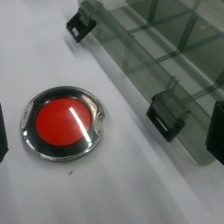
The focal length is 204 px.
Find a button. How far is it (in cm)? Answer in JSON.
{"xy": [64, 122], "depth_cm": 14.8}
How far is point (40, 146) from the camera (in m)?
0.14
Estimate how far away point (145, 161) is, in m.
0.14
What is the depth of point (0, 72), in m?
0.19
